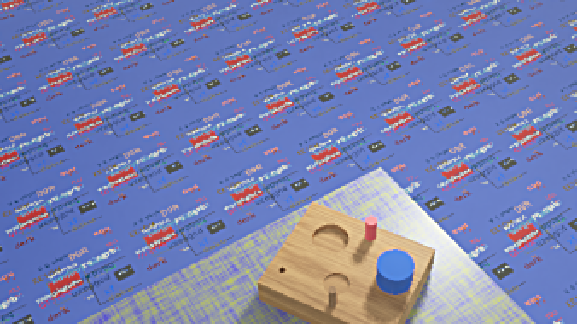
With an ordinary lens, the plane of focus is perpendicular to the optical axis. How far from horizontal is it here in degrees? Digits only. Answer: 44
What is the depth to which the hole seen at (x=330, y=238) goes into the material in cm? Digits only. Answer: 1.0
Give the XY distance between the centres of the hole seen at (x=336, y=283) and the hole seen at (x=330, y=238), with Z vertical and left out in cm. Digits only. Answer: 7.8
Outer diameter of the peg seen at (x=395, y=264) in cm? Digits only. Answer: 5.1
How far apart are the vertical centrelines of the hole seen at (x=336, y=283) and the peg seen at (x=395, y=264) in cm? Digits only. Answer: 8.0
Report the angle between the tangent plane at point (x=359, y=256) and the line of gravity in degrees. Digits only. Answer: 90
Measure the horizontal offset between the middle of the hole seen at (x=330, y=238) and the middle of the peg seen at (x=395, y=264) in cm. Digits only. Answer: 11.2
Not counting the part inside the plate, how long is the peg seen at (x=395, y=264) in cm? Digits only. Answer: 3.5
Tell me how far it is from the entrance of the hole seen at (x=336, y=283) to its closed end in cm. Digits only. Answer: 0.4
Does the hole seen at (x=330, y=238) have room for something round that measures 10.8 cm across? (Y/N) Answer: N.
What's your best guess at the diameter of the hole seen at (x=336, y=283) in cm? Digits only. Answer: 3.6
